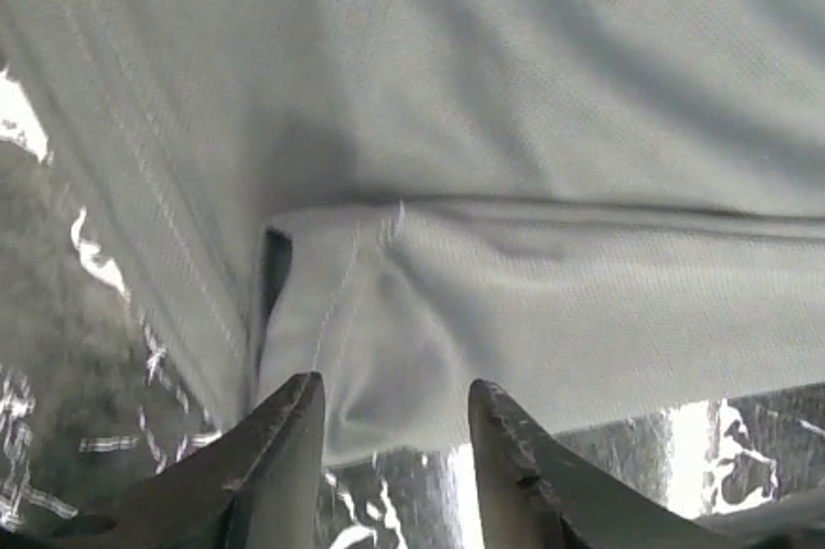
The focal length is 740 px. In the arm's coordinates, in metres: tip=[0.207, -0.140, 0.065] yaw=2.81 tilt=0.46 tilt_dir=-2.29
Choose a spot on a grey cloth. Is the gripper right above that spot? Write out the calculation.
Grey cloth: pixel (613, 128)
Where the gripper would land: (359, 284)
Offset right in the image ≈ 0.067 m
Offset up in the image ≈ 0.041 m
Image right, in the arm's axes = (cos(yaw), sin(yaw)) = (cos(2.81), sin(2.81)) = (-0.946, 0.326)
Image up, in the arm's axes = (-sin(yaw), cos(yaw)) = (-0.326, -0.946)
Move = offset right × image right + offset up × image up = 0.067 × (-0.946, 0.326) + 0.041 × (-0.326, -0.946) = (-0.077, -0.017) m
Goal = tip + move = (0.207, -0.140) + (-0.077, -0.017) = (0.130, -0.157) m
Length of the move = √((-0.077)² + (-0.017)²) = 0.079 m
Lined up (within 0.02 m)? 0.079 ≥ 0.02, so no
